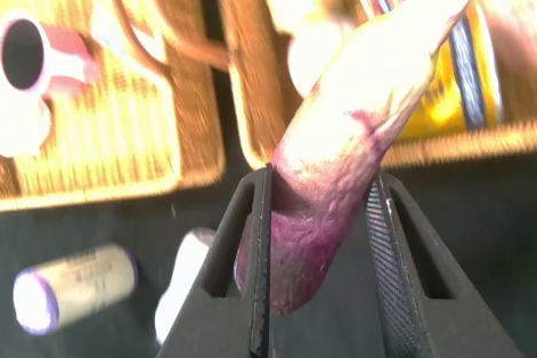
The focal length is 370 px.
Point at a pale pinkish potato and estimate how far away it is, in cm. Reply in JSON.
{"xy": [363, 99], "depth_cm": 10.3}
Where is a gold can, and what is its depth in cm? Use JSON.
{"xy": [466, 65], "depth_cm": 18.8}
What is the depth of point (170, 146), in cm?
41.4
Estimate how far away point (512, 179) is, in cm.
27.1
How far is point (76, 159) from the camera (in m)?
0.494
